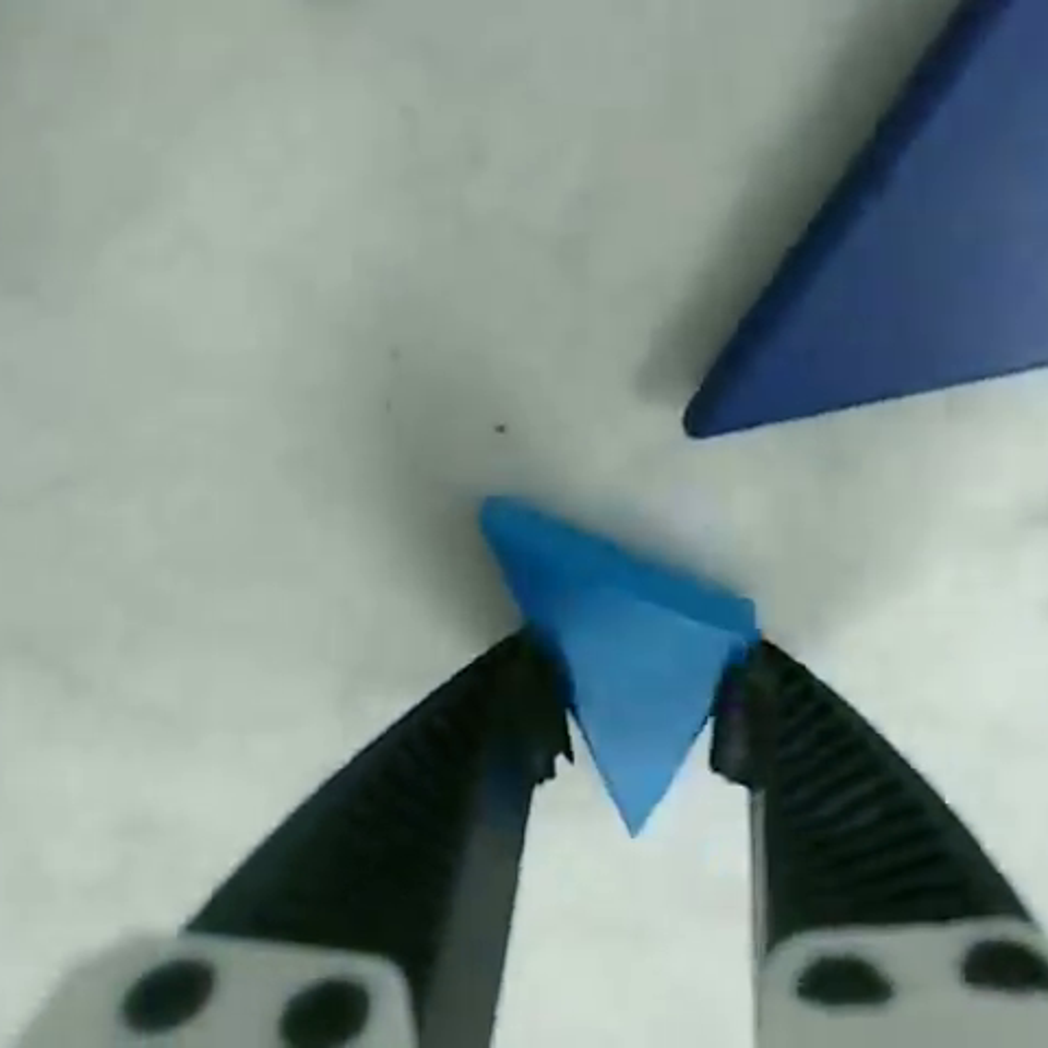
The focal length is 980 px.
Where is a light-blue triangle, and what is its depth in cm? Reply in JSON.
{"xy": [634, 634], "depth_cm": 11.1}
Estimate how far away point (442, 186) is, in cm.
9.8
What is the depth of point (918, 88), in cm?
9.0
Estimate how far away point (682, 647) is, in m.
0.11
